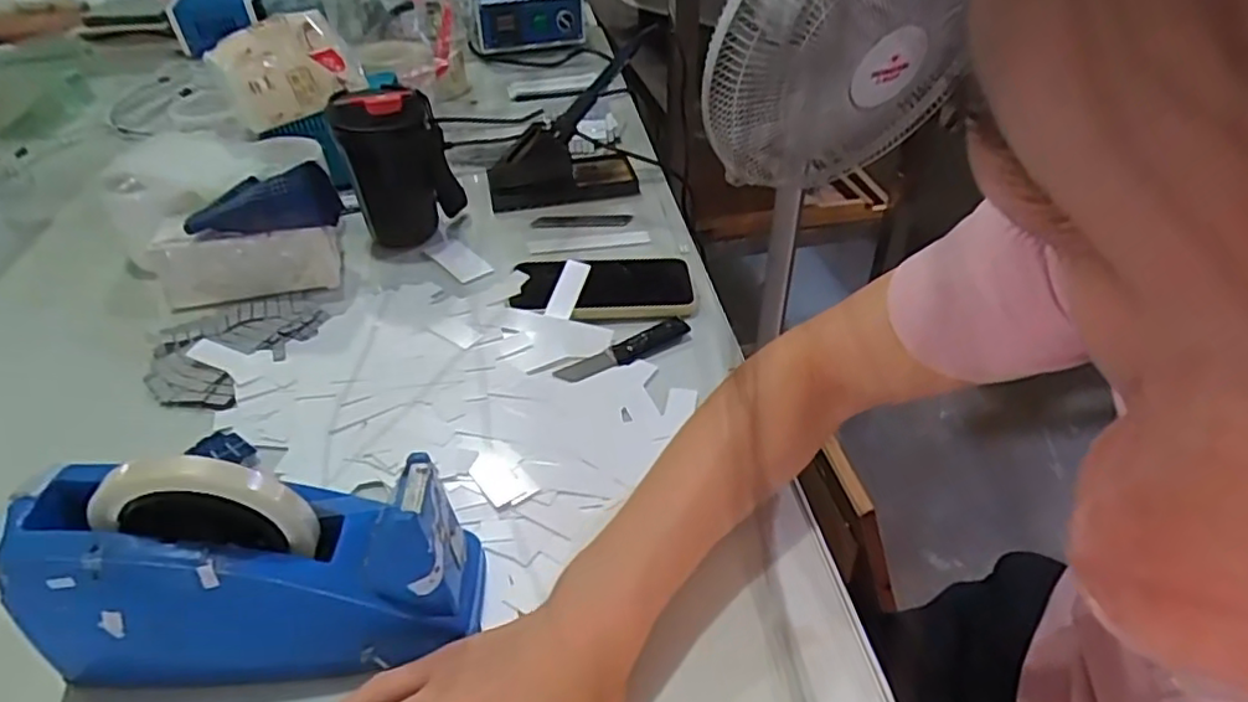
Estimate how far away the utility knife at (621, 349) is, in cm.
57.5
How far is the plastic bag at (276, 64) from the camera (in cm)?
71.1
